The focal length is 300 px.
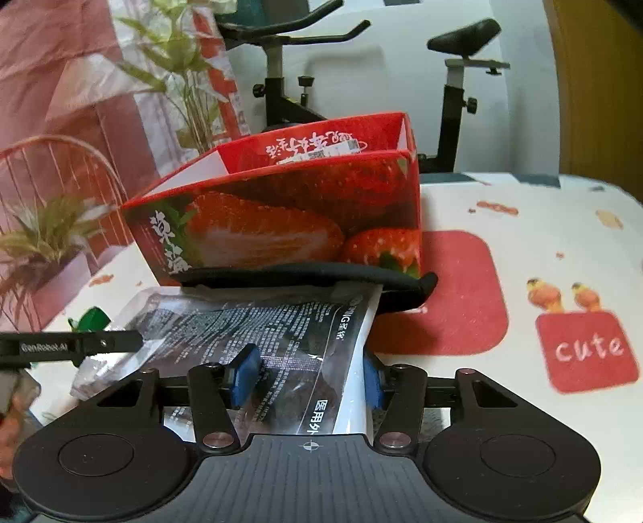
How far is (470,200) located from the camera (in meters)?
0.373

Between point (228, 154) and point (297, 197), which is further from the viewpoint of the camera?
point (228, 154)

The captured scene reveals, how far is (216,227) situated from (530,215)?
38.1 centimetres

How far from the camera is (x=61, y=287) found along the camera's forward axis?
1.356ft

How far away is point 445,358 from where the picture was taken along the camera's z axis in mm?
195

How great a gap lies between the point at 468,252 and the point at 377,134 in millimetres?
206

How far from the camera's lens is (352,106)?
1070 millimetres

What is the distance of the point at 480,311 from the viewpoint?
0.716ft

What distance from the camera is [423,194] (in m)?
0.424

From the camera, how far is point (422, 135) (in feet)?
3.404

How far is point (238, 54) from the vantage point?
1.022 metres

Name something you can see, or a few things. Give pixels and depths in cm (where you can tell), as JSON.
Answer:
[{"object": "packet", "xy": [281, 334]}, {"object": "strap", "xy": [322, 278]}, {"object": "exercise bike", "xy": [277, 73], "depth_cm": 83.2}]

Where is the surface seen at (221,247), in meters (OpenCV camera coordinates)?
(-0.082, -0.032, 0.276)

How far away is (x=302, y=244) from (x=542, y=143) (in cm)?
81.9

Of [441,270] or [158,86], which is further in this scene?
[158,86]

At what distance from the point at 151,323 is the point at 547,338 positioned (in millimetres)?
312

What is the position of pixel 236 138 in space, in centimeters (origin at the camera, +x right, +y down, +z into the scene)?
(-22.0, -44.2, 83.8)

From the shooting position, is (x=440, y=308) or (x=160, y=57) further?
(x=160, y=57)
